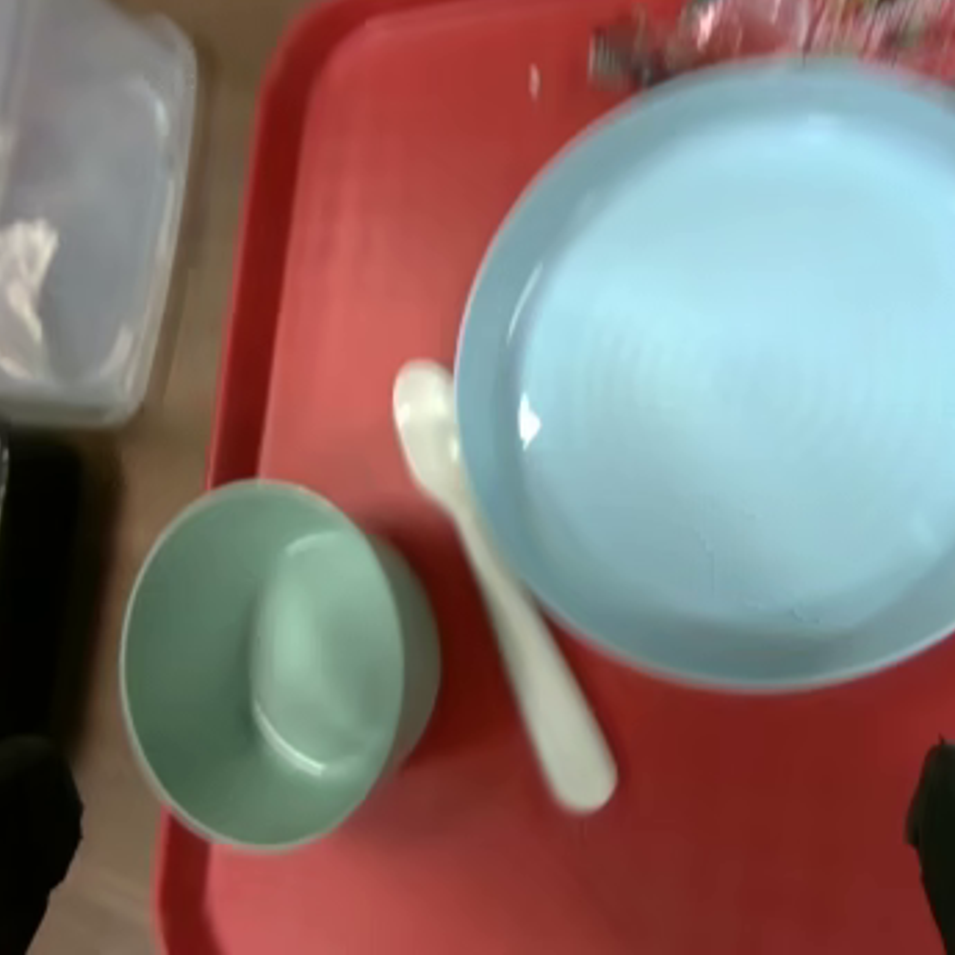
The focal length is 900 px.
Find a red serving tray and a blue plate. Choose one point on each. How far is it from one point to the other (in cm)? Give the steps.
Red serving tray: pixel (740, 856), depth ≈ 26.6 cm
Blue plate: pixel (784, 361), depth ≈ 27.4 cm
Offset in the image plane ≈ 14.9 cm
Depth offset = 27.4 − 26.6 = 0.8 cm
Straight-line distance = √(offset in the image plane² + depth offset²) = √(14.9² + 0.8²) = 14.9 cm
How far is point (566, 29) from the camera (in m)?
0.322
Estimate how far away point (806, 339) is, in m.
0.272
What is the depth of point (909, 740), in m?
0.250
